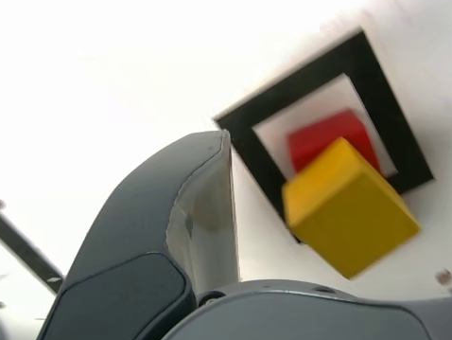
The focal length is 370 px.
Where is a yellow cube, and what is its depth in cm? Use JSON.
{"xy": [345, 211], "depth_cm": 15.9}
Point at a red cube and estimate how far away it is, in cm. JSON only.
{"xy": [309, 140], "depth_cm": 20.2}
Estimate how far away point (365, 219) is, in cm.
16.0
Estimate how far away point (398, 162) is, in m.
0.227
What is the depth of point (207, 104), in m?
0.221
